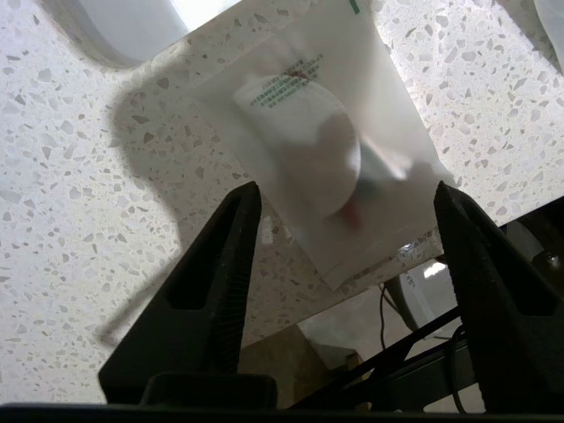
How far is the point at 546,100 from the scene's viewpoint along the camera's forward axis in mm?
138

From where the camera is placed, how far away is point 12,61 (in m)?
0.141

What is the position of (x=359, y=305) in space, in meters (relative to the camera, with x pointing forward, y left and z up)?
(1.193, -0.247, -0.298)

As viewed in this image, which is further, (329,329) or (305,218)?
(329,329)

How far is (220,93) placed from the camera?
0.136 meters

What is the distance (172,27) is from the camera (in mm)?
135

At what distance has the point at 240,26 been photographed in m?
0.131

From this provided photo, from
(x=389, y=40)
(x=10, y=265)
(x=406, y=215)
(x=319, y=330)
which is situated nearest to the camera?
(x=389, y=40)

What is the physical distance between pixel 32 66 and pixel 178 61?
0.166 ft

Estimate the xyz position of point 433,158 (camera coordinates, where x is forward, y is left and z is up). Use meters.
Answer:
(0.145, -0.059, 0.021)

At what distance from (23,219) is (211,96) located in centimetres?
9.5

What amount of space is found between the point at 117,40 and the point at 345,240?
0.362 ft

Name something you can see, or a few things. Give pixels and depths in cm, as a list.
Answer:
- flat translucent sachet (323,135): 13.8 cm

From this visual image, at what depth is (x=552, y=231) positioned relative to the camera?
1.073 feet

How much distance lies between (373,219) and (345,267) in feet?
0.079

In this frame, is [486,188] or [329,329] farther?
[329,329]

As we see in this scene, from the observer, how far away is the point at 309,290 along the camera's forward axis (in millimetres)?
175

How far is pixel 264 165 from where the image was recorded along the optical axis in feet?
0.474
